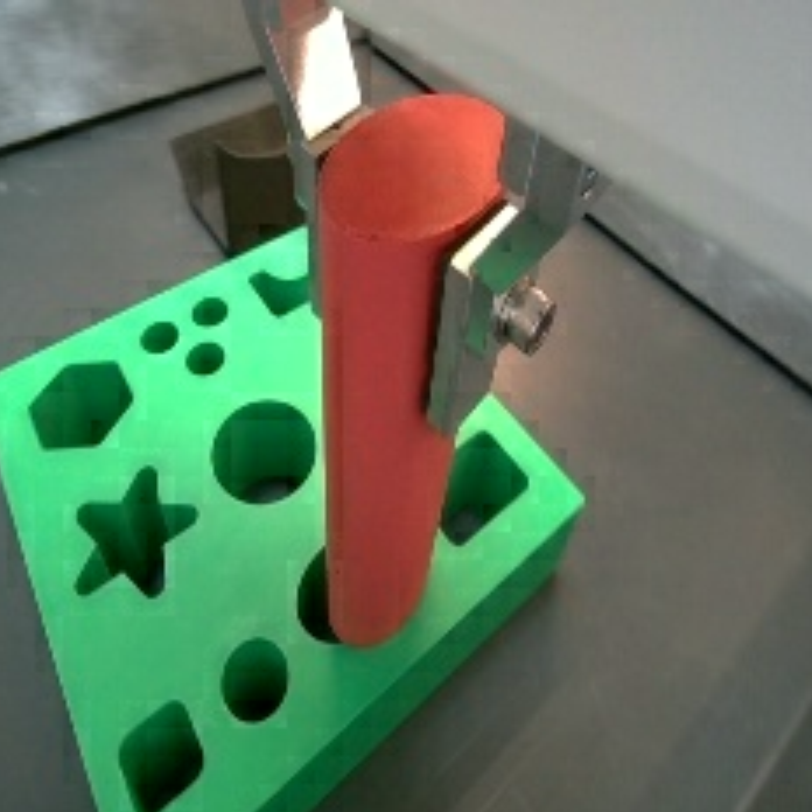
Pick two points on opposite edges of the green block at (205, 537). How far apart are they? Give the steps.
Physical size ≈ 24.6 cm
Endpoints: (30, 357), (391, 729)
Size in the image = √((391 - 30)² + (729 - 357)²) = 518 px
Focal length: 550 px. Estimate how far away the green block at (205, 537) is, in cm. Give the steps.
Depth = focal length × physical size / size in the image = 550 × 24.6 / 518 = 26.1 cm
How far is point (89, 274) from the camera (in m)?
0.427
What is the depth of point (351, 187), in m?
0.122
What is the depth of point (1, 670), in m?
0.268
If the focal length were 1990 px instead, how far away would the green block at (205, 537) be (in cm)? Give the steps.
Depth = focal length × physical size / size in the image = 1990 × 24.6 / 518 = 94.5 cm
